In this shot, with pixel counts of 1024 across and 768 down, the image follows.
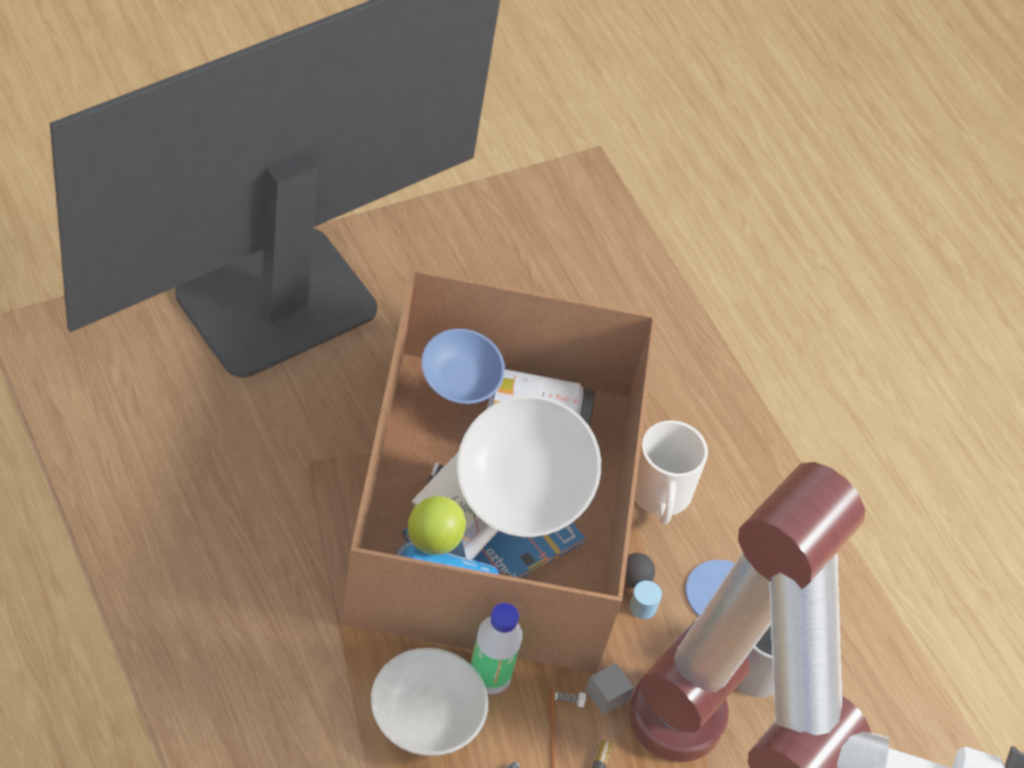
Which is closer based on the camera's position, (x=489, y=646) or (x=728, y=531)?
(x=489, y=646)

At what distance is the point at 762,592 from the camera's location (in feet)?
6.43

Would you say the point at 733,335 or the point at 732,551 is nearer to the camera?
the point at 732,551

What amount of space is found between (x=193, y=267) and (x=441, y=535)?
1.516 ft

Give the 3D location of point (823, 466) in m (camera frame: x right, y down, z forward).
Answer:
(0.295, 0.078, 1.901)

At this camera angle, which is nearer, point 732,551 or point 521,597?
point 521,597

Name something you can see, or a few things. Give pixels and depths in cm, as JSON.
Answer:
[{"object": "bowl", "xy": [463, 366], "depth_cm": 244.1}, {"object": "bolt", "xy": [572, 698], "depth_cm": 228.1}]

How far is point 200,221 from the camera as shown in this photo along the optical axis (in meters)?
2.33

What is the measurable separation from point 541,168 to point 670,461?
499 mm

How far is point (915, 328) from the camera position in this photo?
385.3 centimetres

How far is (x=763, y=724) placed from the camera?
2306 mm

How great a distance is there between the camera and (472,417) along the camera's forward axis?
2.50 meters

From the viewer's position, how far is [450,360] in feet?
8.01

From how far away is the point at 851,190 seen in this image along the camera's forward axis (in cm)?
404.0

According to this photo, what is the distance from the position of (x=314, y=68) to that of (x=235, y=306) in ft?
1.36

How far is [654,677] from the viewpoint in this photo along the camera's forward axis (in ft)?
7.13

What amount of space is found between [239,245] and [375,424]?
27.7 cm

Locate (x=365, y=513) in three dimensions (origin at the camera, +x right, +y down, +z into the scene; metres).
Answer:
(-0.167, 0.147, 2.281)
